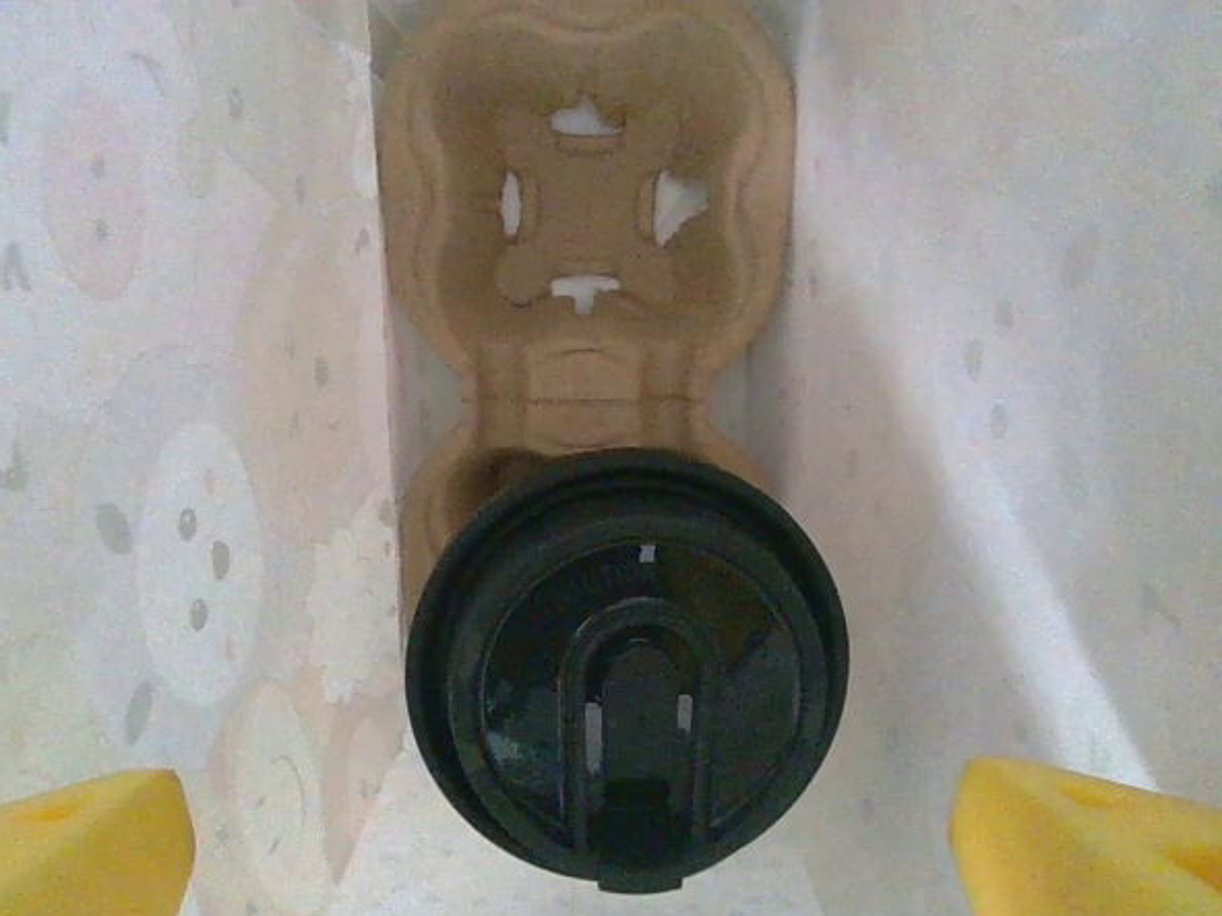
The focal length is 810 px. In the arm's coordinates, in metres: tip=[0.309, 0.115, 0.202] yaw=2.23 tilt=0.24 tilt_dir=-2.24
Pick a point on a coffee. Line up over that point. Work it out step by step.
Coffee: pixel (627, 662)
Going straight down, the gripper lands at: (586, 633)
Offset right in the picture ≈ 0.007 m
Offset up in the picture ≈ -0.006 m
Picture right, in the arm's axes = (cos(yaw), sin(yaw)) = (cos(2.23), sin(2.23)) = (-0.612, 0.790)
Picture up, in the arm's axes = (-sin(yaw), cos(yaw)) = (-0.790, -0.612)
Move = offset right * picture right + offset up * picture up = 0.007 * (-0.612, 0.790) + (-0.006) * (-0.790, -0.612) = (0.000, 0.009) m
Target = tip + move = (0.309, 0.115) + (0.000, 0.009) = (0.309, 0.124) m
Length of the move = sqrt(0.000^2 + 0.009^2) = 0.009 m
Lined up already (within 0.02 m)? 0.009 < 0.02, so yes
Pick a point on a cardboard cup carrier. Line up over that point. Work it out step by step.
Cardboard cup carrier: pixel (582, 145)
Going straight down, the gripper lands at: (586, 633)
Offset right in the picture ≈ -0.004 m
Offset up in the picture ≈ 0.109 m
Picture right, in the arm's axes = (cos(yaw), sin(yaw)) = (cos(2.23), sin(2.23)) = (-0.612, 0.790)
Picture up, in the arm's axes = (-sin(yaw), cos(yaw)) = (-0.790, -0.612)
Move = offset right * picture right + offset up * picture up = -0.004 * (-0.612, 0.790) + 0.109 * (-0.790, -0.612) = (-0.084, -0.070) m
Target = tip + move = (0.309, 0.115) + (-0.084, -0.070) = (0.225, 0.045) m
Length of the move = sqrt((-0.084)^2 + (-0.070)^2) = 0.109 m
Lined up already (within 0.02 m)? 0.109 >= 0.02, so no
